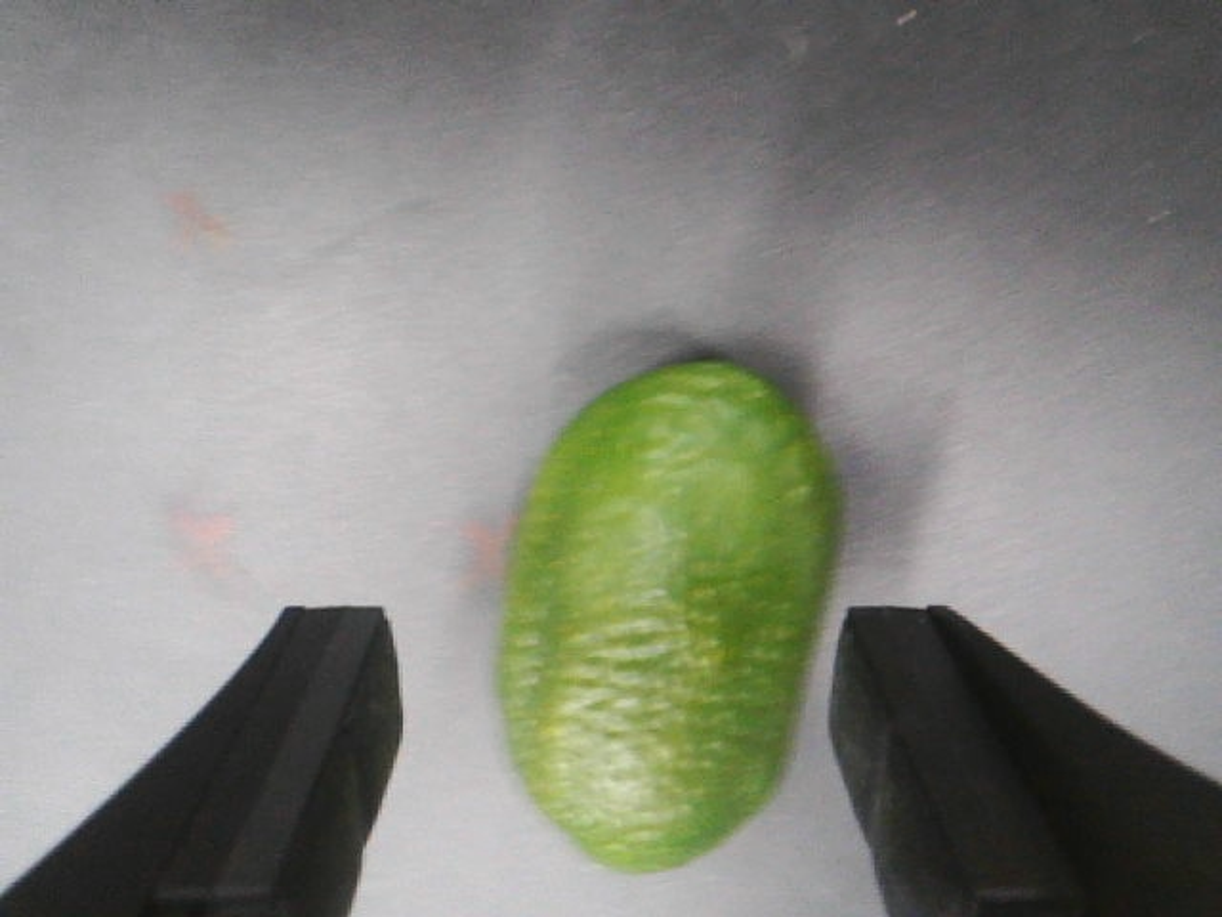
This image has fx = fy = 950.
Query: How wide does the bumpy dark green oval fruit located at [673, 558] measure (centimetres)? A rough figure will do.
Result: Around 5 centimetres across.
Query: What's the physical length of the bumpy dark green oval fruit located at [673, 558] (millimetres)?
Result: Probably 81 millimetres.
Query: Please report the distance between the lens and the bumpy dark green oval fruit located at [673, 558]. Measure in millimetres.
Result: About 137 millimetres from the camera.
